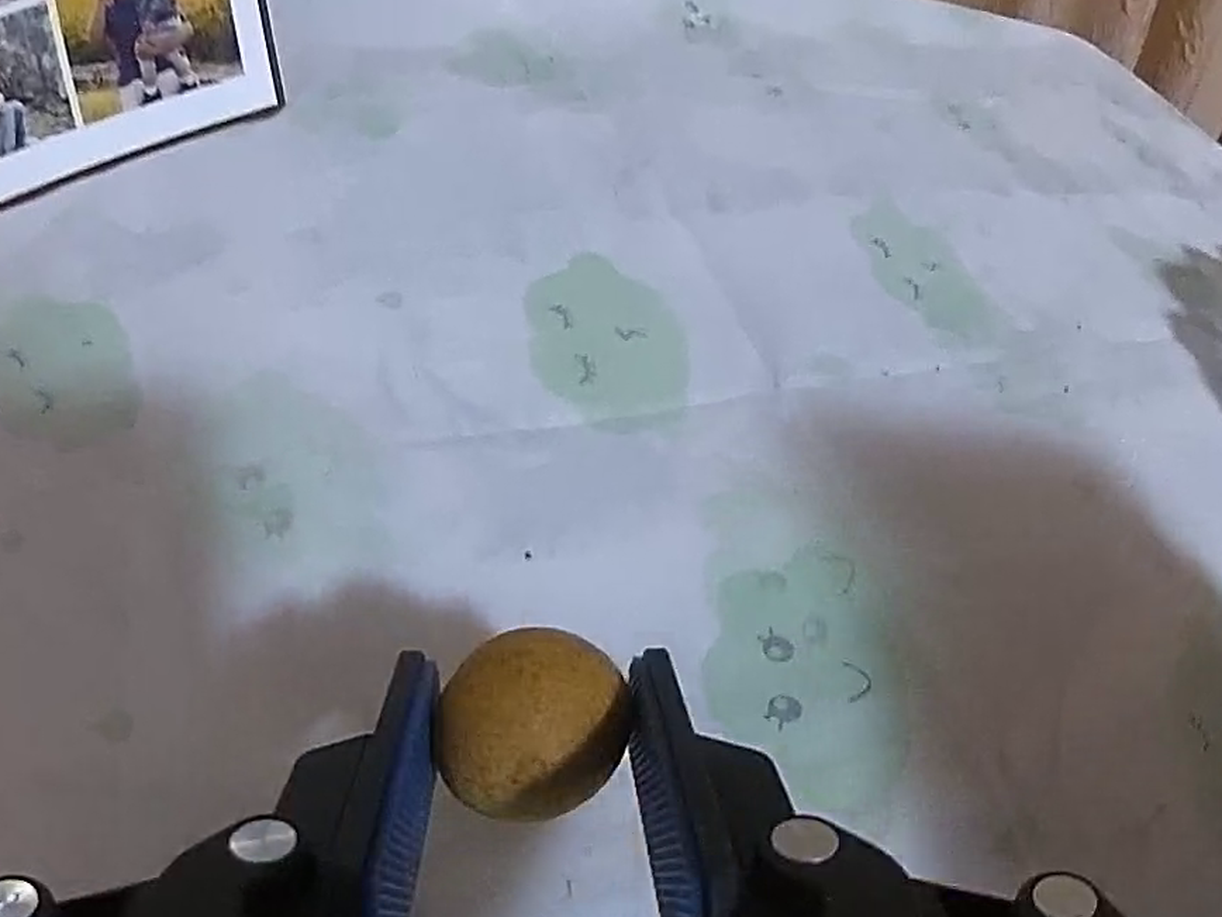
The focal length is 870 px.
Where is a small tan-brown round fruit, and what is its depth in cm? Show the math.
Location: (530, 743)
Endpoints: (532, 628), (532, 820)
Span in pixels = 820 - 628 = 192 px
Real span: about 2.6 cm
Distance = focal length * real span / span in pixels = 870 * 2.6 / 192 = 11.8 cm
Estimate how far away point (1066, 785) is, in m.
0.155
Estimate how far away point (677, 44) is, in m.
0.387
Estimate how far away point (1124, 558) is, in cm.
19.7
